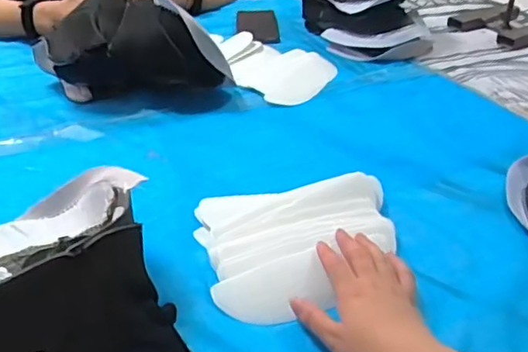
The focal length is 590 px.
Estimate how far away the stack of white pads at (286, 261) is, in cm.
56.5
